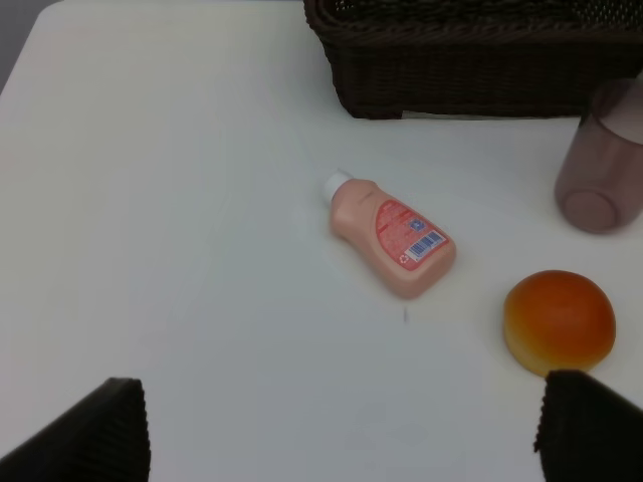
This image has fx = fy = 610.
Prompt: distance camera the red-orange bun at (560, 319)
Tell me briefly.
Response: Somewhere near 36.3 centimetres.

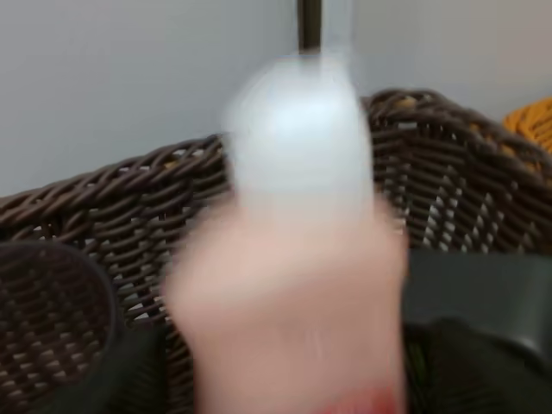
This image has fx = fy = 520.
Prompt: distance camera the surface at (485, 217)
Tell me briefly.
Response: Somewhere near 23.5 centimetres.

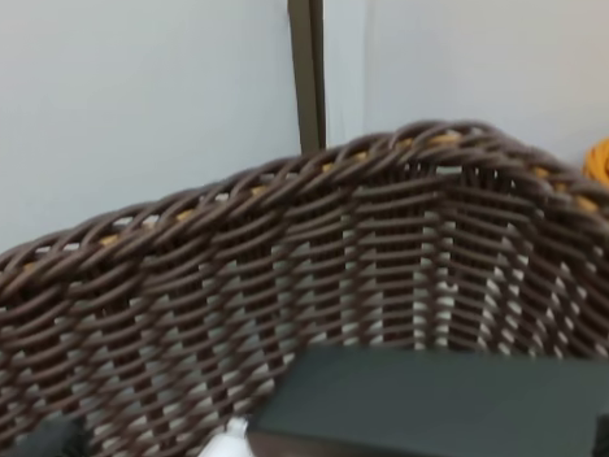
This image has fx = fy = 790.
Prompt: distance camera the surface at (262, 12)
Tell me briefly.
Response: Somewhere near 30.4 centimetres.

